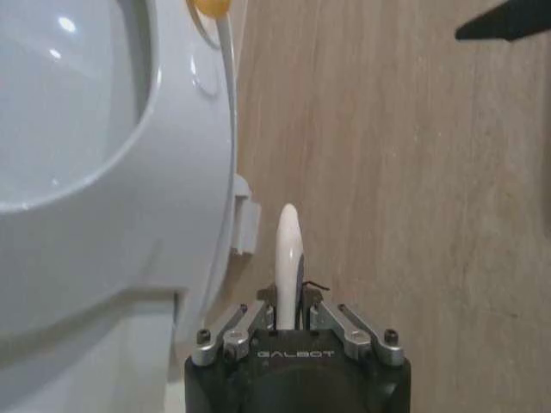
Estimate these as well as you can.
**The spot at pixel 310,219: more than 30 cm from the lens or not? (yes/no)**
yes

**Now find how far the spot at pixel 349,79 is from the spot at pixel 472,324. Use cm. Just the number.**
38.3

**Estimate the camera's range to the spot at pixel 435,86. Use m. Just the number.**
0.450

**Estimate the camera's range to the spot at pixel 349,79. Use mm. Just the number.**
559

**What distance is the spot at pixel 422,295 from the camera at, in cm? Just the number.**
41.4

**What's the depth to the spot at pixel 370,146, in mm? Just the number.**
506

